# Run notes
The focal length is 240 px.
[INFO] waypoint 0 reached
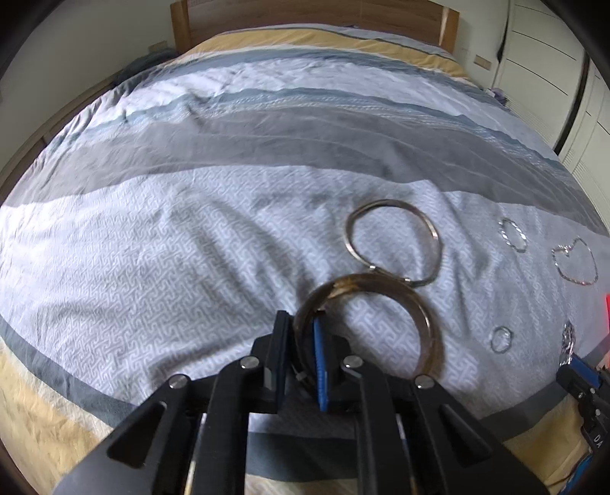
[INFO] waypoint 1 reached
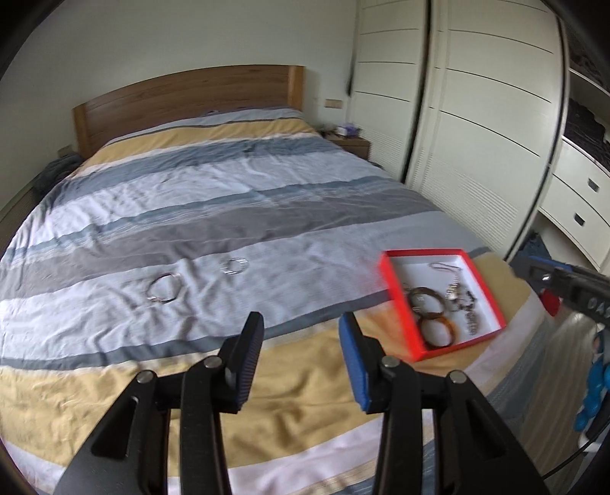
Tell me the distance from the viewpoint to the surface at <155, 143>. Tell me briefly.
Somewhere near 1032 mm.
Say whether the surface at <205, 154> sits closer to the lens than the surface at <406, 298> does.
no
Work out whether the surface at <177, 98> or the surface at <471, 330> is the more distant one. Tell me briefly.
The surface at <177, 98>, it's more distant.
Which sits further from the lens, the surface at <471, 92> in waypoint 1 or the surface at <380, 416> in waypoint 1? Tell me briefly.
The more distant is the surface at <471, 92> in waypoint 1.
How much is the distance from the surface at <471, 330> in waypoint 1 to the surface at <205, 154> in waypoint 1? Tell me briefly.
Straight line: 1133 mm.
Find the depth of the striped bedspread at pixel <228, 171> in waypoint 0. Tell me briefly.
Roughly 175 mm.
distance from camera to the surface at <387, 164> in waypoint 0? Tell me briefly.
184 mm from the camera.
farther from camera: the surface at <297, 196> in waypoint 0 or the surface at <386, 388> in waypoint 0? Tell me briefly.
The surface at <297, 196> in waypoint 0 is further.
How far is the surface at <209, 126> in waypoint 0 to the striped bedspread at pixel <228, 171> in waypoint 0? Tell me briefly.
roughly 113 mm
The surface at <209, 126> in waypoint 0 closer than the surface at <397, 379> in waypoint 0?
no
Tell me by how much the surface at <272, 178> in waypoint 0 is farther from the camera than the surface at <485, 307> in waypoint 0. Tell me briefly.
I'd say 53 mm.
